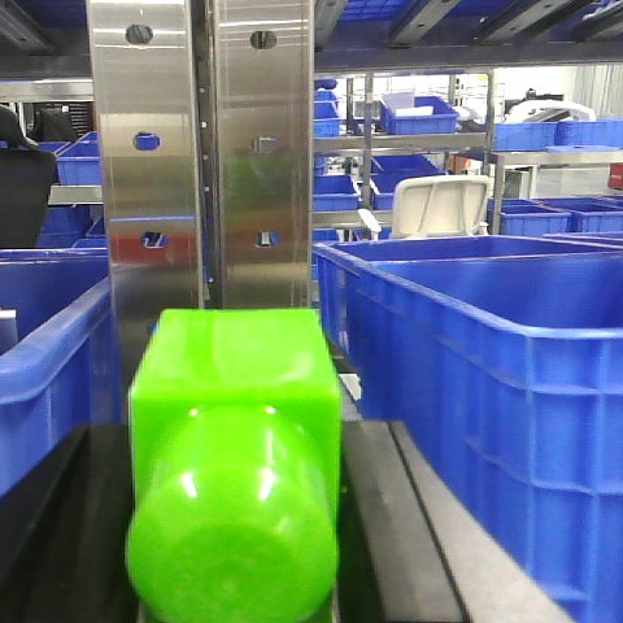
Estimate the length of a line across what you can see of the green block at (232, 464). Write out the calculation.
True span ~ 2.9 cm
Opposite edges: (133, 463), (339, 467)
Apparent span = sqrt((339 - 133)**2 + (467 - 463)**2) = 206 px
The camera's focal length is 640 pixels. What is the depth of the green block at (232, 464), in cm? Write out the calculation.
Distance from the camera = focal length * true span / apparent span = 640 * 2.9 / 206 = 9.0 cm
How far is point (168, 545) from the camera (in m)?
0.080
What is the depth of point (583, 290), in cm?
72.3
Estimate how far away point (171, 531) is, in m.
0.080
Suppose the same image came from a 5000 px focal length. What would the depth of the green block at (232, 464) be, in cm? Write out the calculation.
Distance from the camera = focal length * true span / apparent span = 5000 * 2.9 / 206 = 70.4 cm
